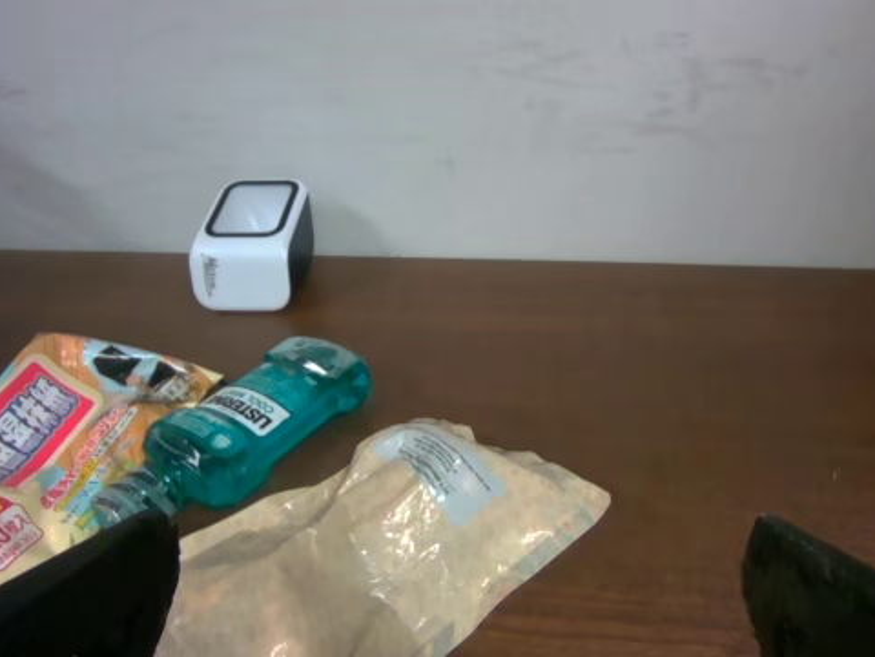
1. Which way is the bottle from the fingertips, left or right, and how far?
(A) 134 millimeters right
(B) 134 millimeters left
B
2. Approach-axis distance from fingertips to the bottle, please.
(A) 395 millimeters
(B) 193 millimeters
B
